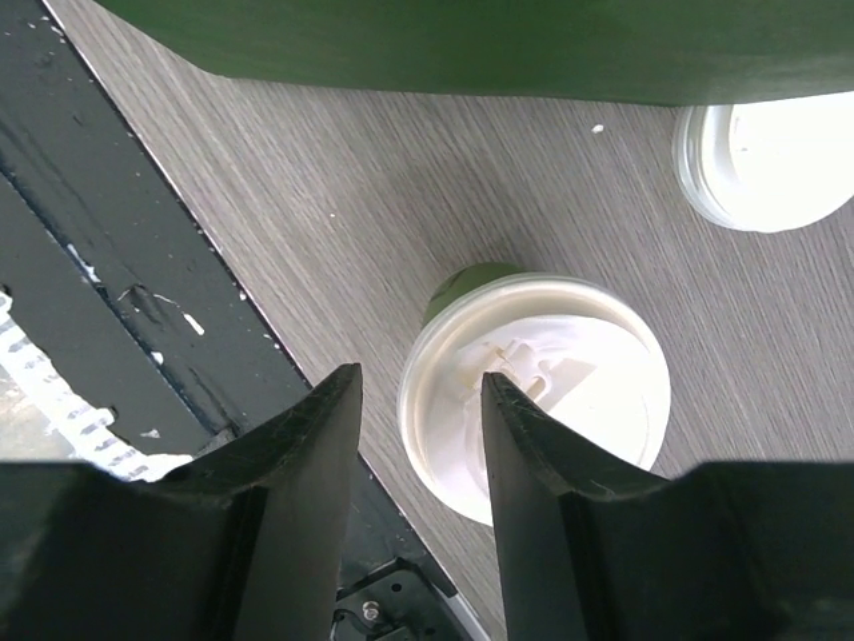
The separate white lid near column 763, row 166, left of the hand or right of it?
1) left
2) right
2)
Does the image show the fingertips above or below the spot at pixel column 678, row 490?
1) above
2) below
1)
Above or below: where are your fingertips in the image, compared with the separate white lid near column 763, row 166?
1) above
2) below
2)
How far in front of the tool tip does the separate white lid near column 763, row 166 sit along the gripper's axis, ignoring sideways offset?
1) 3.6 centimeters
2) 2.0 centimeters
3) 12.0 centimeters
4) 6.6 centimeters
3)
